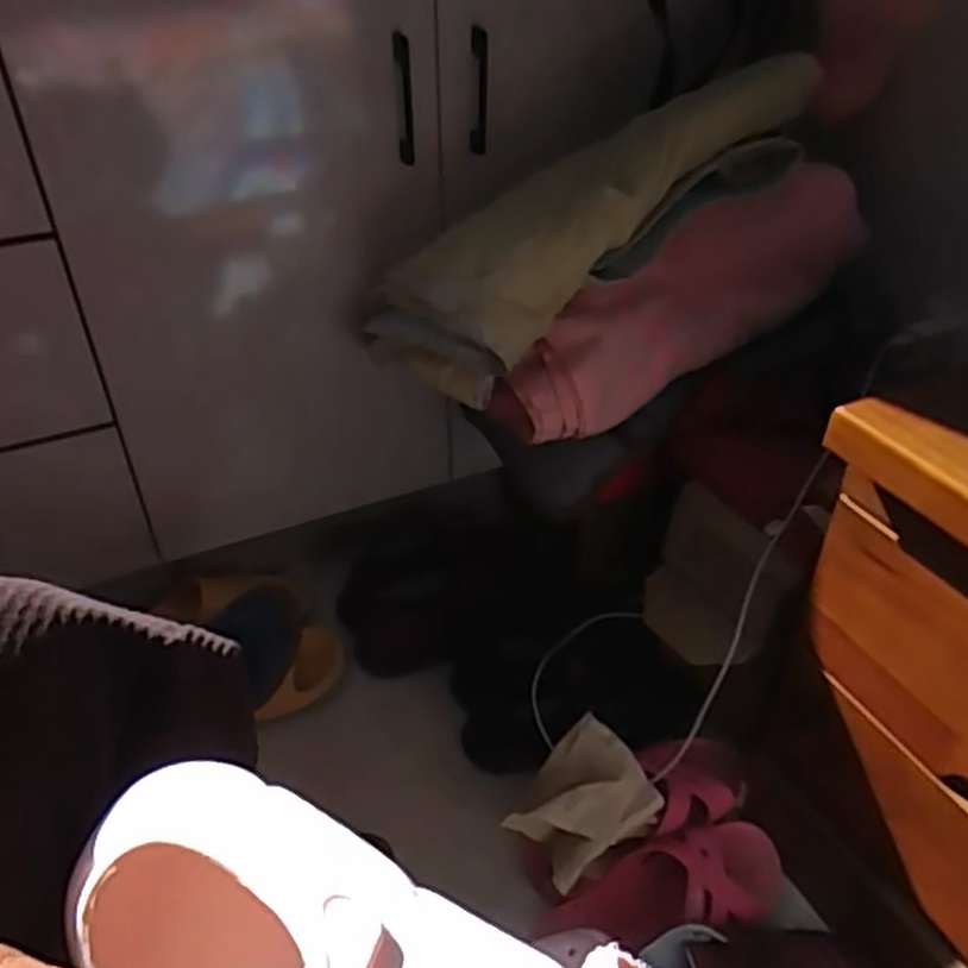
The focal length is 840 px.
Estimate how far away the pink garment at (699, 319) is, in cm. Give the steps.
Edges: (491, 415), (854, 188)
Physical span ≈ 41.1 cm
Apparent span = √((854 − 491)² + (415 − 188)²) = 428 px
Distance = focal length × physical span / apparent span = 840 × 41.1 / 428 = 80.7 cm
